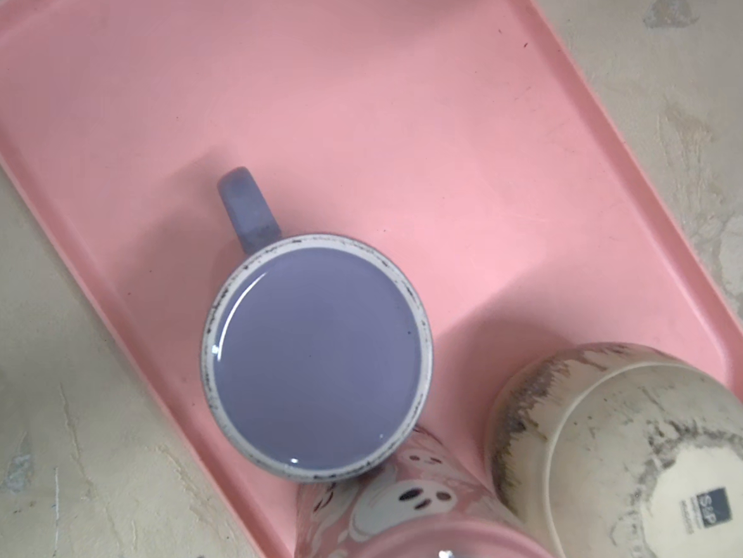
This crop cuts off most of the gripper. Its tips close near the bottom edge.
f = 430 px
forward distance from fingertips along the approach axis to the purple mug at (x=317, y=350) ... 0.055 meters
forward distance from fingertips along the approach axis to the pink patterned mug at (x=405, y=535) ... 0.011 meters
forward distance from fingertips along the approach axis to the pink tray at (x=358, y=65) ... 0.196 meters
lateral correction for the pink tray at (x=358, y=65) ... 0.009 meters to the right
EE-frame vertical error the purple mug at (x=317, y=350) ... 0.013 meters up
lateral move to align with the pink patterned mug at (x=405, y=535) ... 0.015 meters to the right
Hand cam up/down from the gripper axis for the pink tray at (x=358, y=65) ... up
